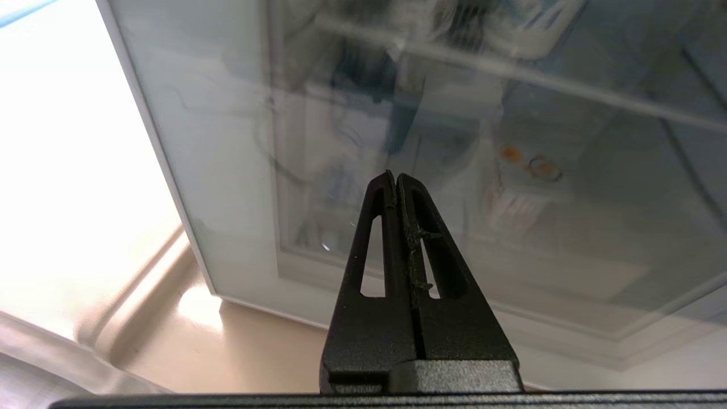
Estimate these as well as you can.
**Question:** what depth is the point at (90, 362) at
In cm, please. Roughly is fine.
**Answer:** Around 27cm

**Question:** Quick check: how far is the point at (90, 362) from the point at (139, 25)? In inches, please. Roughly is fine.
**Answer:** Around 10in

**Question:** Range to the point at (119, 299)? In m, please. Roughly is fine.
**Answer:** Around 0.29m

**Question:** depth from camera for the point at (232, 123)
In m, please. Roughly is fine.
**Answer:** Around 0.17m

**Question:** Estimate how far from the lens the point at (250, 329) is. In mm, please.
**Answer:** Around 317mm

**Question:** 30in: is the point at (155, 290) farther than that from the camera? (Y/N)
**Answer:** N

